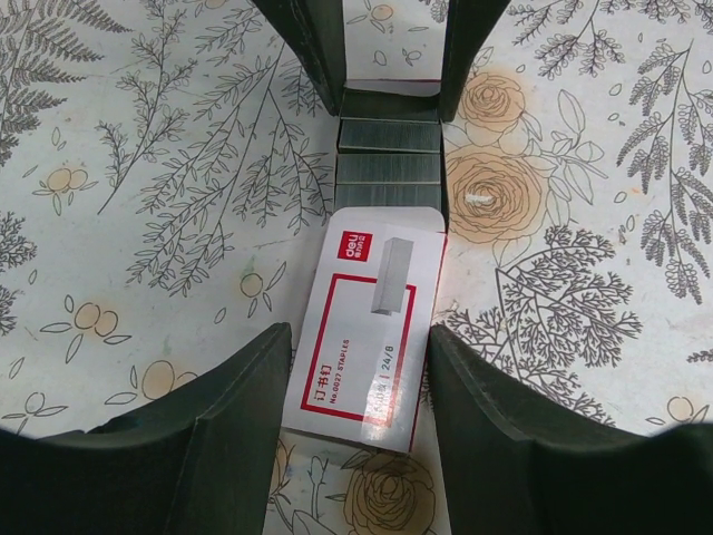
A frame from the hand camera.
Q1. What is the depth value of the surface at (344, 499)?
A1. approx. 5.4 in

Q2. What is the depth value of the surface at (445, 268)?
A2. approx. 6.3 in

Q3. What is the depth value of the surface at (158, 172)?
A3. approx. 7.3 in

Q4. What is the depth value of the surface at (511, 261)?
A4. approx. 6.3 in

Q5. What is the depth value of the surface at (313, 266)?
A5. approx. 6.5 in

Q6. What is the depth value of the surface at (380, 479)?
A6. approx. 5.5 in

